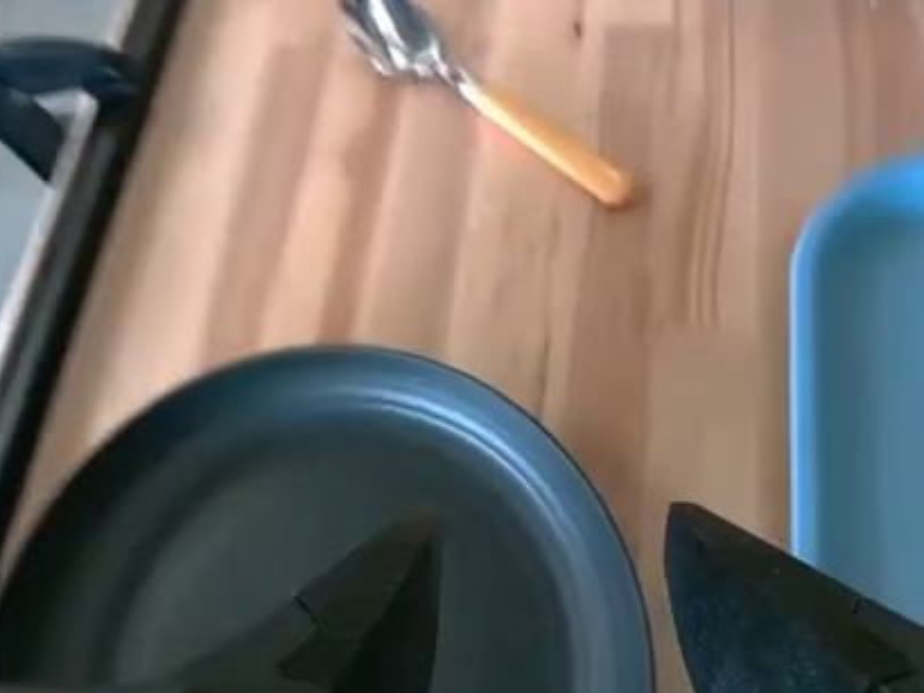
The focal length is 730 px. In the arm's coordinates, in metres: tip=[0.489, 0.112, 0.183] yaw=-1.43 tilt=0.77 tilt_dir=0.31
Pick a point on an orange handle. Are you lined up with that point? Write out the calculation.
Orange handle: at (597, 177)
Spot straight below the gripper: (601, 648)
Error right in the image ≈ 0.010 m
Error up in the image ≈ 0.215 m
Image right, in the arm's axes = (cos(yaw), sin(yaw)) = (cos(-1.43), sin(-1.43)) = (0.140, -0.990)
Image up, in the arm's axes = (-sin(yaw), cos(yaw)) = (0.990, 0.140)
Move = error right · image right + error up · image up = 0.010 · (0.140, -0.990) + 0.215 · (0.990, 0.140) = (0.214, 0.020) m
Target = tip + move = (0.489, 0.112) + (0.214, 0.020) = (0.703, 0.132) m
Distance to move = √(0.214² + 0.020²) = 0.215 m
Lined up (within 0.02 m)? 0.215 ≥ 0.02, so no
